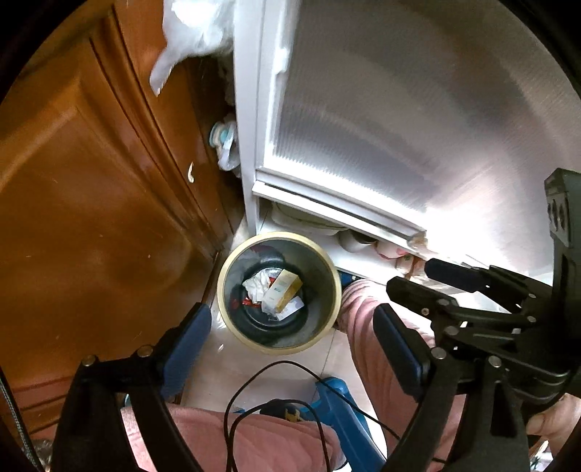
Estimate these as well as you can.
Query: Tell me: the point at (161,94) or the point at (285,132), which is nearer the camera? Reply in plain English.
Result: It looks like the point at (161,94) is nearer.
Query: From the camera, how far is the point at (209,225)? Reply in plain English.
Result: I'd say 37.5 cm.
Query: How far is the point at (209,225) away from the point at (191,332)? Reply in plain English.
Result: They're about 31.3 cm apart.
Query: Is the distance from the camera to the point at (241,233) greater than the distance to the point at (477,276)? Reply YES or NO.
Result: YES.
